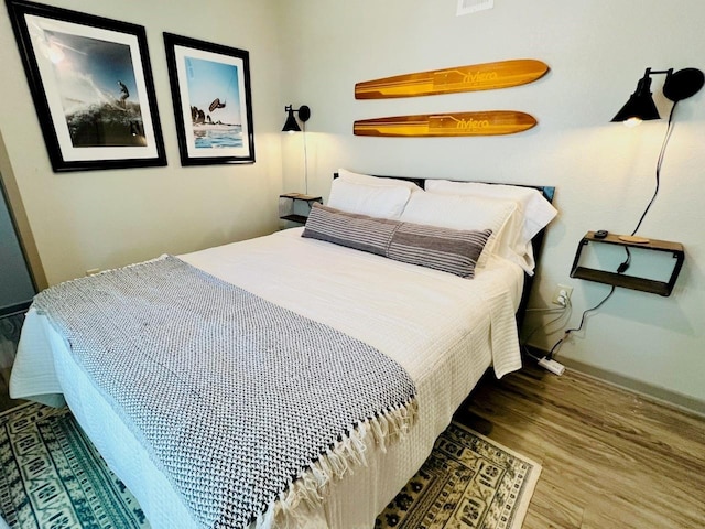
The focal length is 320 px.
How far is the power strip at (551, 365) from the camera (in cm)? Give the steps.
Opposite edges: (538, 359), (564, 372)
Actual size ≈ 17.6 cm
Apparent size = sqrt((564 - 538)^2 + (372 - 359)^2) = 29 px
Depth = focal length * actual size / apparent size = 320 * 17.6 / 29 = 194.2 cm
